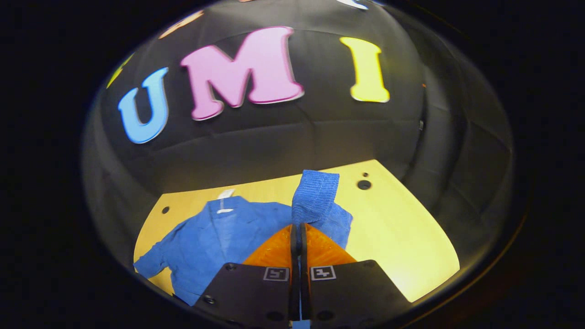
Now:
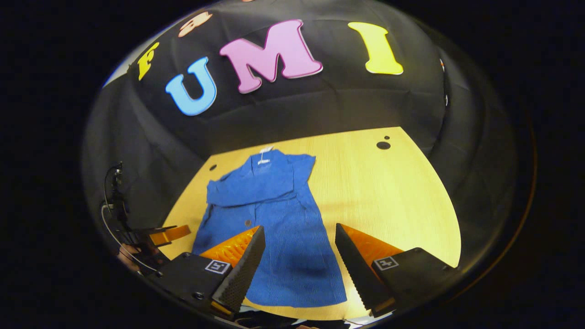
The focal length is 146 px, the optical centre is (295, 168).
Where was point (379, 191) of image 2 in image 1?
[377, 242]
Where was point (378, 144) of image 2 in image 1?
[358, 184]
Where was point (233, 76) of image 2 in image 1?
[188, 96]
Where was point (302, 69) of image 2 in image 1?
[277, 93]
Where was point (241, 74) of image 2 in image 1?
[198, 95]
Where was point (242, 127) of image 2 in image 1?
[196, 163]
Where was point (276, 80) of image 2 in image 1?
[241, 105]
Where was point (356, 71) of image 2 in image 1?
[340, 98]
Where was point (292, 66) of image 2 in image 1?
[265, 88]
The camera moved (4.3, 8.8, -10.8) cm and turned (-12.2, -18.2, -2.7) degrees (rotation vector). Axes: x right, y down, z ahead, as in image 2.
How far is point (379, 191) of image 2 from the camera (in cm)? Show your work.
In image 1: (377, 242)
Lens distortion: too large to triangulate
Estimated depth ≈ 33.8 cm
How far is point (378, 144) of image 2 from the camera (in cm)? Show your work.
In image 1: (358, 184)
Lens distortion: too large to triangulate
Estimated depth ≈ 50.3 cm
